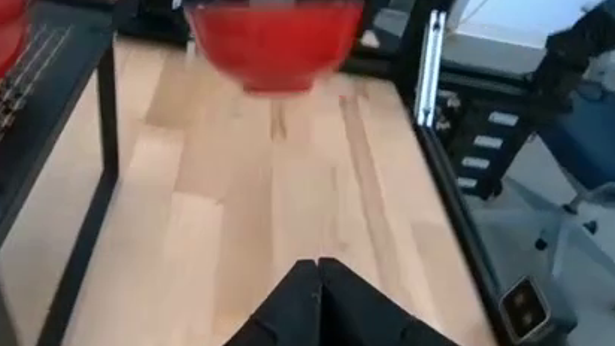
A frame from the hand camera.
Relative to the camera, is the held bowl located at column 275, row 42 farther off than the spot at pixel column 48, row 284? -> no
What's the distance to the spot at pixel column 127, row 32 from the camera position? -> The camera is 66.3 cm from the spot at pixel column 127, row 32.
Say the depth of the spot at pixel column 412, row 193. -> Close to 54.8 cm.
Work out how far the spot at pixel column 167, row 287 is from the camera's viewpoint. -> It's about 36.6 cm away.
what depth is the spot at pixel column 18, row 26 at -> Somewhere near 22.7 cm.
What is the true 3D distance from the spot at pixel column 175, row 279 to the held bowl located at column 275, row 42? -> Looks like 20.5 cm.
